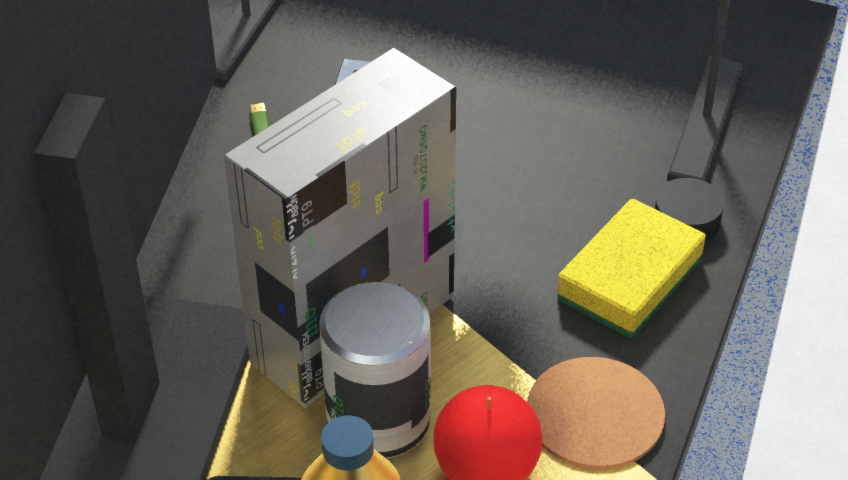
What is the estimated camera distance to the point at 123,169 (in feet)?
3.64

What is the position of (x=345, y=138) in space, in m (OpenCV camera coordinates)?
(-0.051, -0.066, 1.055)

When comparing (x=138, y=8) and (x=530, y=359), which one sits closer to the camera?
(x=138, y=8)

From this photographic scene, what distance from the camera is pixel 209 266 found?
4.158 ft

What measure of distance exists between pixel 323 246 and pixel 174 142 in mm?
204

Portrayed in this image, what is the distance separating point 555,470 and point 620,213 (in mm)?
237

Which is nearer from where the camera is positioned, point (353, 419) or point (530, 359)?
point (353, 419)

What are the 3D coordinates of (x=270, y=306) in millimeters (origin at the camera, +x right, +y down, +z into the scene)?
(-106, 46, 1115)

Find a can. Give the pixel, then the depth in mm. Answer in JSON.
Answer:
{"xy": [378, 363], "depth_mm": 1055}

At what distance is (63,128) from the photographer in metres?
0.96

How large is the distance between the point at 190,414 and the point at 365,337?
163mm

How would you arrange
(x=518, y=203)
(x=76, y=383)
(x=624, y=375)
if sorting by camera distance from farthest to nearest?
(x=518, y=203) → (x=624, y=375) → (x=76, y=383)

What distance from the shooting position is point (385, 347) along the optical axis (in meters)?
1.06

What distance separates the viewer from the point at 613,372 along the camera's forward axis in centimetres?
118.2

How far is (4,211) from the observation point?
91.5 cm

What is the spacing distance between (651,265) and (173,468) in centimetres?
38.8

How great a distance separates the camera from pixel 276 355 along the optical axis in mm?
1152

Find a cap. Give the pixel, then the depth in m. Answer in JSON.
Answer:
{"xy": [692, 204], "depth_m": 1.281}

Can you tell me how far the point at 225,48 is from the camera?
1.44 metres
